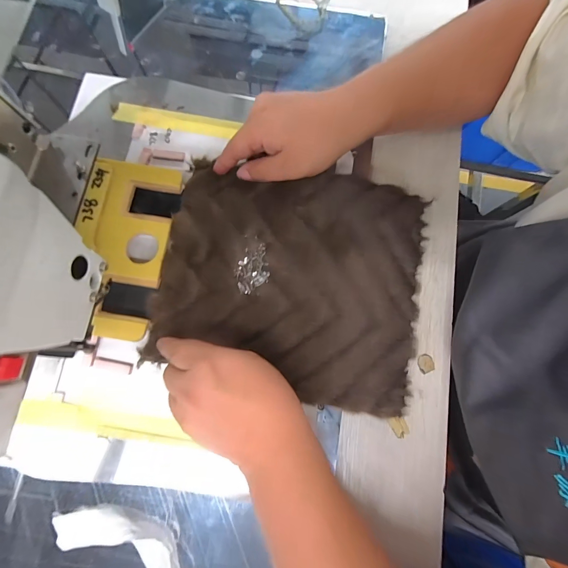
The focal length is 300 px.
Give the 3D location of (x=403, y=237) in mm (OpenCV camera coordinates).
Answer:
(132, -51, 330)

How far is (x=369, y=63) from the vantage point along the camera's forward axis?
374 mm

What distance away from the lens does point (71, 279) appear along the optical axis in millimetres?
201

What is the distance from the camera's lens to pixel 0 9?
1.332 feet

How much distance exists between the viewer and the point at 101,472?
0.28m

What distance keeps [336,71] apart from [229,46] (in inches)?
5.47

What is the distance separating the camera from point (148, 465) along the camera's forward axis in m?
0.29

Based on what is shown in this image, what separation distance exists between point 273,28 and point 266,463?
1.612 ft

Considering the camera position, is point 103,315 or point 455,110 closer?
point 103,315

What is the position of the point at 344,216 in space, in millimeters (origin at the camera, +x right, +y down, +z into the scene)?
(63, -71, 312)

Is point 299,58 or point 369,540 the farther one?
point 299,58

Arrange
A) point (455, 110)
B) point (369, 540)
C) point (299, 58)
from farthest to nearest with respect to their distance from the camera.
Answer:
point (299, 58) → point (455, 110) → point (369, 540)

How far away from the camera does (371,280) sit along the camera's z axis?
310mm

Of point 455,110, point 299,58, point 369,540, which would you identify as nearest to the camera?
point 369,540

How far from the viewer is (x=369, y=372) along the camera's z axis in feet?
0.96

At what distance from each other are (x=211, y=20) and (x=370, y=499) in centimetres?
58.5

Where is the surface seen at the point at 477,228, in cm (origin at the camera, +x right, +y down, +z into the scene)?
(29.2, -8.3, 45.0)

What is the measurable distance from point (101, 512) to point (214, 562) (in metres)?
0.11

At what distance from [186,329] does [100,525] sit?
18.6cm

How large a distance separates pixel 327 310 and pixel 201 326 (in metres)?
0.12

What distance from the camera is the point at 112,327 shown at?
285mm

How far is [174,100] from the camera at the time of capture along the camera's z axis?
14.07 inches

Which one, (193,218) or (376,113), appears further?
(193,218)
